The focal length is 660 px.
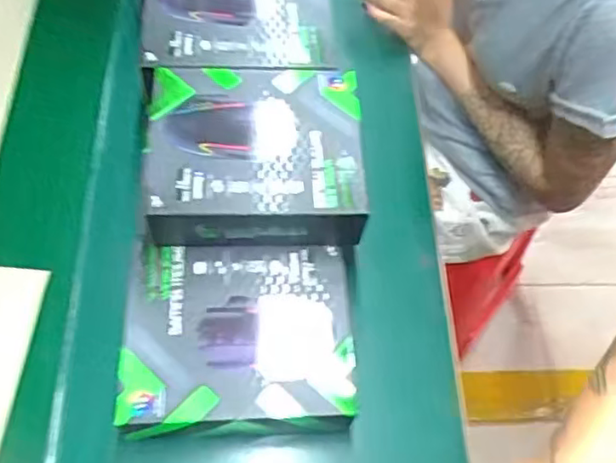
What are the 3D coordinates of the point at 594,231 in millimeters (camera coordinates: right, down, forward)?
(662, 1, 1517)

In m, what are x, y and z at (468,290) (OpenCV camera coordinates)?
(0.288, 0.106, 1.179)

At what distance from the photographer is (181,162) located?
0.539 metres

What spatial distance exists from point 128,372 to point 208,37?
12.18 inches

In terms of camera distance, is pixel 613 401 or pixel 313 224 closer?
pixel 613 401

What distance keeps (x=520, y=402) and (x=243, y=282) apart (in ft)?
3.124

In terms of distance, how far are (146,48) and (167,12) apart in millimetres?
50

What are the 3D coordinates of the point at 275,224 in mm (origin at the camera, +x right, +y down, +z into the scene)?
(-27, -6, 537)

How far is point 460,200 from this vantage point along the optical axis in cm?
86.9

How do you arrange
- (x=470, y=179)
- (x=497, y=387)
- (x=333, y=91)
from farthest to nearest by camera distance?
(x=497, y=387) → (x=470, y=179) → (x=333, y=91)

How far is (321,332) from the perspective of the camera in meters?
0.537

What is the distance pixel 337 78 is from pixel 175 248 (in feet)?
0.692

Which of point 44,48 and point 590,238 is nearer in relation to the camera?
point 44,48

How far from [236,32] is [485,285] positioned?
29.30 inches

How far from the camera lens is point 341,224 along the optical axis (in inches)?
21.25

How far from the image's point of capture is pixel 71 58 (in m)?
0.775

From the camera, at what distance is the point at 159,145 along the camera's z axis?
0.546m

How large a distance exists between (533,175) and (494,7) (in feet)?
0.689

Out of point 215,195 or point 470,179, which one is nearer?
point 215,195

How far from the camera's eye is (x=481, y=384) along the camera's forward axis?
52.76 inches

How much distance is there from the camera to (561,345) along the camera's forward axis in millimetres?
1357

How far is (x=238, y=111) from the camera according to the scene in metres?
0.577

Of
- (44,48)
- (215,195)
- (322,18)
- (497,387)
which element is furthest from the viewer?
(497,387)
